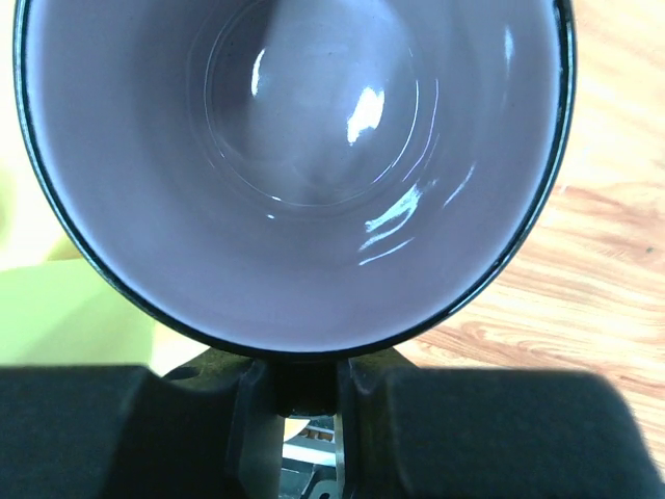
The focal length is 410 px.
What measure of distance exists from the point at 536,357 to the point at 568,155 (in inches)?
4.70

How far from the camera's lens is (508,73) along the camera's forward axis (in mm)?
83

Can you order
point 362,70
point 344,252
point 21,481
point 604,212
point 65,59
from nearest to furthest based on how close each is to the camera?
1. point 21,481
2. point 65,59
3. point 344,252
4. point 362,70
5. point 604,212

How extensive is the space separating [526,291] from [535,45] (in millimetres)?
174

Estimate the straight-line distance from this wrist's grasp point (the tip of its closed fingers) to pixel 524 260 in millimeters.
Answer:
129

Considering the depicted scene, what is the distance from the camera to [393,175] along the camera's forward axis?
12.7 cm

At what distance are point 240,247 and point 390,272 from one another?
3.8 cm

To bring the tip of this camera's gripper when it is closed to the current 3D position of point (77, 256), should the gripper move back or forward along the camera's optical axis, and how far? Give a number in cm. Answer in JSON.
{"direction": "forward", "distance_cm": 4.2}

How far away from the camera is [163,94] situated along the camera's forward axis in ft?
0.333

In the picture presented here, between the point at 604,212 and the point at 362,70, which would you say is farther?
the point at 604,212

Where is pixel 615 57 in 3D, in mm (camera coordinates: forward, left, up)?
(179, -128, 85)

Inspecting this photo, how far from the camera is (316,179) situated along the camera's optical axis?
0.136 meters

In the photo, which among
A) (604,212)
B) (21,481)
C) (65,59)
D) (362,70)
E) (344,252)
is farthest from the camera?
(604,212)

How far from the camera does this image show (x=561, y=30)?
7.0 cm

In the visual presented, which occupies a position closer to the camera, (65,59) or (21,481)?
(21,481)

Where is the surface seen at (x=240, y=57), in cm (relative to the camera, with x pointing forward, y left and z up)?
(12.5, 2.8, 5.9)

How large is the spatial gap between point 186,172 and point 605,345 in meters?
0.257

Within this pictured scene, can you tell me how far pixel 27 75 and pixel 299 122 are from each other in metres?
0.079

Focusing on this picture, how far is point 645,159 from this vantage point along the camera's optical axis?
0.198 m

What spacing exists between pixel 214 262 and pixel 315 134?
63mm

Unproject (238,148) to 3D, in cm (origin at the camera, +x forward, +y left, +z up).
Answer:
(12.8, 2.9, 3.1)

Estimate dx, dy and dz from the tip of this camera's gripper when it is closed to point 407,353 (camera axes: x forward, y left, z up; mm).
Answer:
(81, -51, -42)

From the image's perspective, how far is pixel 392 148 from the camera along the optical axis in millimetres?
131

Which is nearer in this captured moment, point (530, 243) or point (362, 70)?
point (362, 70)

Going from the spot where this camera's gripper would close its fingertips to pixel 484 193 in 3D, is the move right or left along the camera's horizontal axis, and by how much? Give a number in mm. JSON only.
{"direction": "right", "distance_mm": 40}

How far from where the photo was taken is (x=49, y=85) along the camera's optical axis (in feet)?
0.231

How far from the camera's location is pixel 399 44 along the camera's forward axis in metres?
0.122
